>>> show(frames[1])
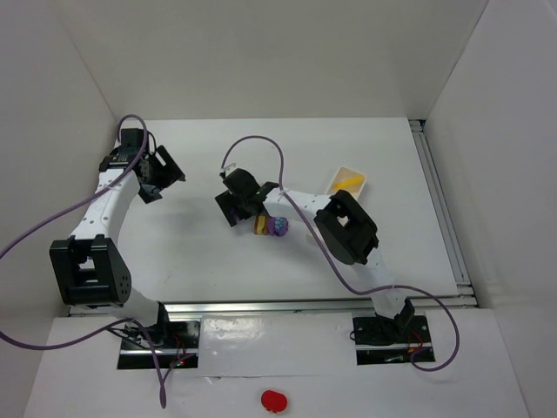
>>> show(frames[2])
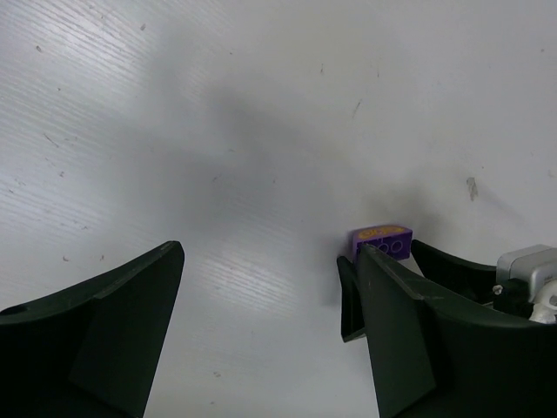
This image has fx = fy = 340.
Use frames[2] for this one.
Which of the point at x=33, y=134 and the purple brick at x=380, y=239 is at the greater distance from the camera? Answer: Between the point at x=33, y=134 and the purple brick at x=380, y=239, the one lying at greater depth is the purple brick at x=380, y=239.
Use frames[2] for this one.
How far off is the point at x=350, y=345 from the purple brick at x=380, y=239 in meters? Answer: The Euclidean distance from the purple brick at x=380, y=239 to the point at x=350, y=345 measures 0.151 m.
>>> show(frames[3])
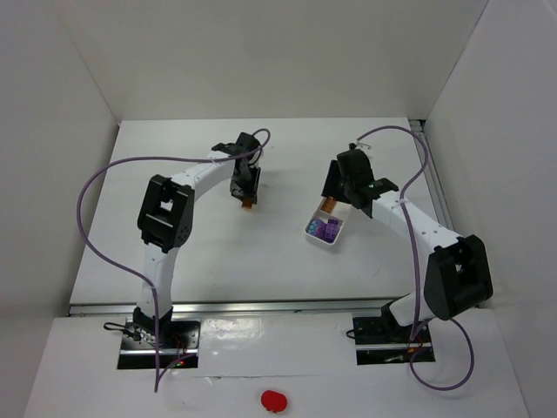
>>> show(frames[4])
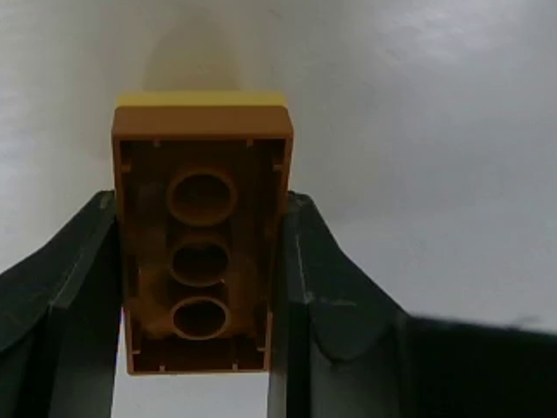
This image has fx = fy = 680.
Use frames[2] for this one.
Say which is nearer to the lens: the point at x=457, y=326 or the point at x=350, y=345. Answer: In the comparison between the point at x=457, y=326 and the point at x=350, y=345, the closer to the camera is the point at x=457, y=326.
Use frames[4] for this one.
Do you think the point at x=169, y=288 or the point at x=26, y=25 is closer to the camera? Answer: Between the point at x=169, y=288 and the point at x=26, y=25, the one that comes first in depth is the point at x=169, y=288.
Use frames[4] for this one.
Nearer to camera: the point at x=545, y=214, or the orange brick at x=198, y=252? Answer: Of the orange brick at x=198, y=252 and the point at x=545, y=214, the one nearer the lens is the orange brick at x=198, y=252.
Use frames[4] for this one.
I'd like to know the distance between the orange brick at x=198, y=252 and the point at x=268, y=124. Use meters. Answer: Between the orange brick at x=198, y=252 and the point at x=268, y=124, the distance is 0.028 m.
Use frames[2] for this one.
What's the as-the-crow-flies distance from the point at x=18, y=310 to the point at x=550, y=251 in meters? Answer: The direct distance between the point at x=18, y=310 and the point at x=550, y=251 works out to 0.258 m.
